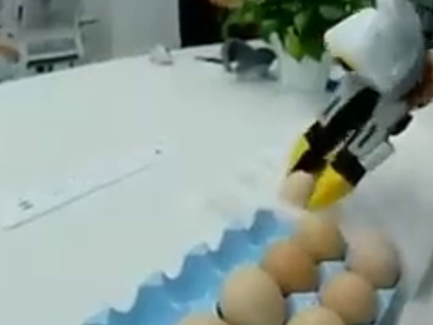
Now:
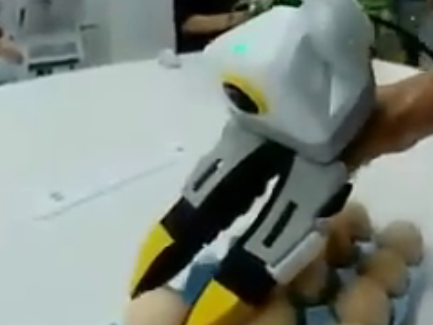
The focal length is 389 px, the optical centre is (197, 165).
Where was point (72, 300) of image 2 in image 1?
[31, 311]
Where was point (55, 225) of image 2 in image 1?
[25, 233]
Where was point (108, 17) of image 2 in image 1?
[110, 11]
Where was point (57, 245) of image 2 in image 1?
[24, 254]
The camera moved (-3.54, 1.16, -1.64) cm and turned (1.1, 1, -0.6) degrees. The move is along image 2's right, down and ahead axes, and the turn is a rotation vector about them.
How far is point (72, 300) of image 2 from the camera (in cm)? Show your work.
Same point in image 1: (31, 311)
Lens distortion: too large to triangulate
Depth by eye: about 27.1 cm
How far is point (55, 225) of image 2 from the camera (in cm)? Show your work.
Same point in image 1: (25, 233)
Lens distortion: too large to triangulate
Depth by eye: about 35.8 cm
